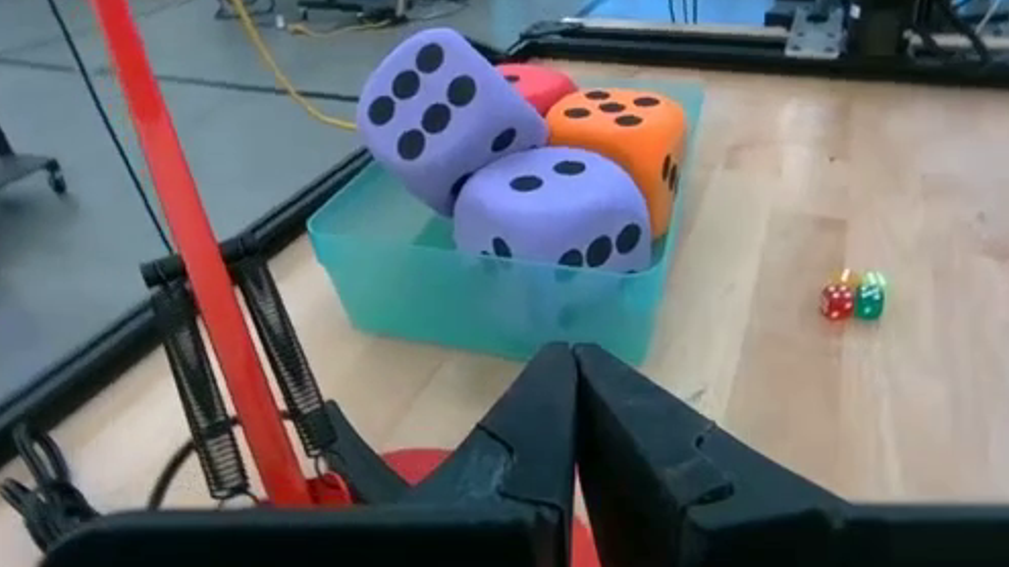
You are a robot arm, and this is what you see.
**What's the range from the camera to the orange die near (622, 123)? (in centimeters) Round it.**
40 centimeters

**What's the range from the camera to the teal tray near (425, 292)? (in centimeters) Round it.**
35 centimeters

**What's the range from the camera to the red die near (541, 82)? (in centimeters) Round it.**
46 centimeters

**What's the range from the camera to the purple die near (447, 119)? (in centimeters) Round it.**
35 centimeters

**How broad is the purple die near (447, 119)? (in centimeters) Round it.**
8 centimeters

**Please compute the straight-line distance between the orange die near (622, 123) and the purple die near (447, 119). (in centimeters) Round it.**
11 centimeters

